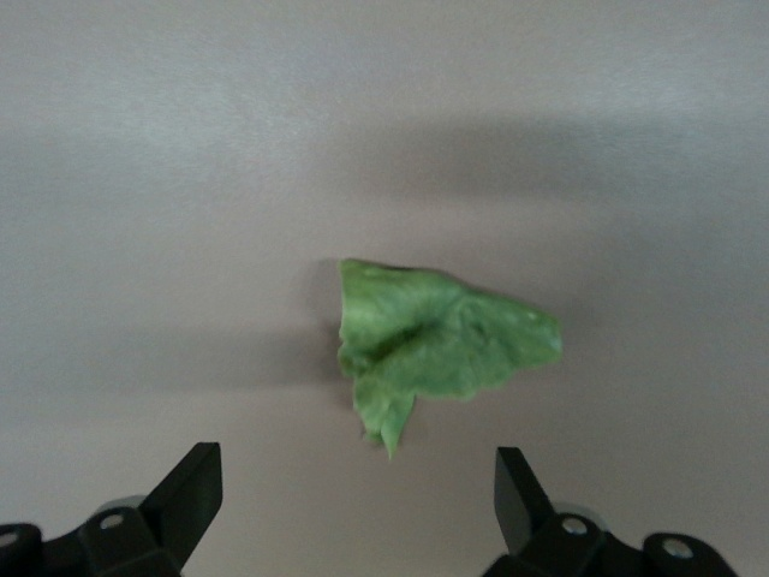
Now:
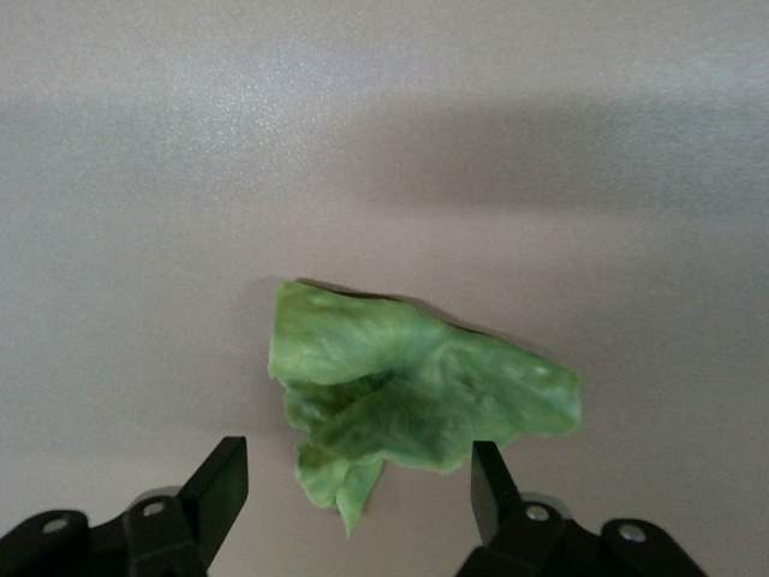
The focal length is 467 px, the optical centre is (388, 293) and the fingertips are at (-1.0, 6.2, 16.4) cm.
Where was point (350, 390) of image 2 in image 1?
[390, 342]
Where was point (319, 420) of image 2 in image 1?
[365, 367]
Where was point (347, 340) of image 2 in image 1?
[395, 298]
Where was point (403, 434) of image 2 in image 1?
[431, 373]
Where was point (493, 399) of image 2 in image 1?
[497, 341]
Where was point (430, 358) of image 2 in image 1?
[452, 311]
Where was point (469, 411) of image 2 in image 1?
[480, 351]
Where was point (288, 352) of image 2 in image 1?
[355, 308]
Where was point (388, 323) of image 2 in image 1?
[422, 286]
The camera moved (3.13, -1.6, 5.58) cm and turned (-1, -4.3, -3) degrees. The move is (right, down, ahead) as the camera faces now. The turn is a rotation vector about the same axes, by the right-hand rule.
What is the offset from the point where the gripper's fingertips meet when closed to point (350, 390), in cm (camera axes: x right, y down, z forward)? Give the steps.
Match in image 1: (390, 342)
Lens distortion: small
With the camera's turn undone = (390, 342) rotated by (1, 4.3, 3) degrees = (423, 335)
Disparity in x = 423 - 350 = 73 px
Pixels from centre = 423 - 388 = 35 px
Depth = (focal length * move right - pixels from centre * move ahead) / disparity = (467 * 3.13 - 35 * 5.58) / 73 = (1461.71 - 195.3) / 73 = 1266.41 / 73 = 17.3 cm
Right of the camera = (x - centre x) * depth / focal length = (350 - 388) * 17.3 / 467 = -1.4 cm
Down from the camera = (y - centre y) * depth / focal length = (390 - 293) * 17.3 / 467 = 3.6 cm
Offset = (right, down, depth) - fingertips = (-1.4, 3.6, 17.3) - (-1.0, 6.2, 16.4) = (-0.4, -2.6, 0.9) cm
Is that point where the fingertips would close? no
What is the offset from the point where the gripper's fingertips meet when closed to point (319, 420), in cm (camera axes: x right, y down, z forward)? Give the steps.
Match in image 1: (365, 367)
Lens distortion: small
With the camera's turn undone = (365, 367) rotated by (1, 4.3, 3) degrees = (396, 358)
Disparity in x = 396 - 319 = 77 px
Pixels from centre = 396 - 388 = 8 px
Depth = (focal length * move right - pixels from centre * move ahead) / disparity = (467 * 3.13 - 8 * 5.58) / 77 = (1461.71 - 44.64) / 77 = 1417.07 / 77 = 18.4 cm
Right of the camera = (x - centre x) * depth / focal length = (319 - 388) * 18.4 / 467 = -2.7 cm
Down from the camera = (y - centre y) * depth / focal length = (420 - 293) * 18.4 / 467 = 5.0 cm
Offset = (right, down, depth) - fingertips = (-2.7, 5.0, 18.4) - (-1.0, 6.2, 16.4) = (-1.7, -1.2, 2.0) cm
Is that point where the fingertips would close? no
